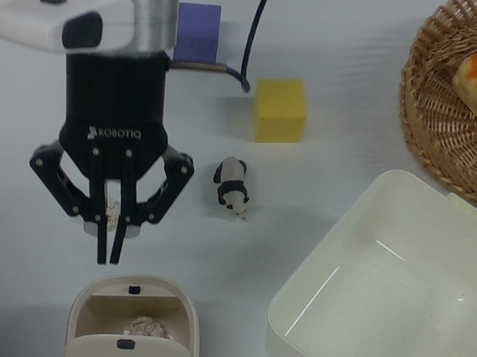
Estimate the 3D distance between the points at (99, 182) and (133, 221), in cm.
4.6
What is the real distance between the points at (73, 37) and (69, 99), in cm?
7.4
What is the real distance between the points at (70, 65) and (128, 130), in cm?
6.5
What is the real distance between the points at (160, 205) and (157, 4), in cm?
15.7
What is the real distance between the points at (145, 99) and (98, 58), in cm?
5.5
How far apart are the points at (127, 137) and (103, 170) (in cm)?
3.1
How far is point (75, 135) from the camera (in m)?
0.550
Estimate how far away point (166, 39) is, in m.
0.511
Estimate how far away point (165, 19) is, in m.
0.503
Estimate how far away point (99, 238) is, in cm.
58.3
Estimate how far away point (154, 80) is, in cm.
52.3
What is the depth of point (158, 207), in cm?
57.3
